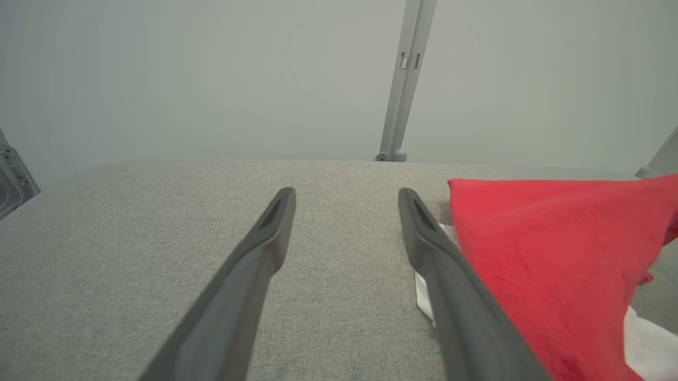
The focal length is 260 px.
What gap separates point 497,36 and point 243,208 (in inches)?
27.26

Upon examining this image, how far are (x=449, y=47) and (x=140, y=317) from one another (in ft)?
2.384

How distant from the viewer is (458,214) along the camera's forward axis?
9.77 inches

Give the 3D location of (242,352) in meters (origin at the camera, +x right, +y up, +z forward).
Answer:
(-0.024, -0.042, 0.063)

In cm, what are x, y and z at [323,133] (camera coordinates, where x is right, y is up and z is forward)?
(-3.8, 12.8, 68.0)

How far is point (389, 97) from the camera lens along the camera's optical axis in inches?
25.54

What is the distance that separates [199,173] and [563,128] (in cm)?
97.3

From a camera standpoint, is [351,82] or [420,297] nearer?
[420,297]

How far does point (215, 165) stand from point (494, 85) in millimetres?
699

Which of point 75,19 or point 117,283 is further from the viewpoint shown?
point 75,19

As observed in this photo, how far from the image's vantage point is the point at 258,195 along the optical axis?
30.8 centimetres

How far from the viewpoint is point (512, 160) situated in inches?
31.16

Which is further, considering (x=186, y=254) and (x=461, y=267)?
(x=186, y=254)

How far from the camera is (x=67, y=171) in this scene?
65.9 centimetres

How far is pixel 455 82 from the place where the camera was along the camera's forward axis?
0.657 m

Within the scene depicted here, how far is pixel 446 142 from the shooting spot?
29.55 inches

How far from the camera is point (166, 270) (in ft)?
0.701
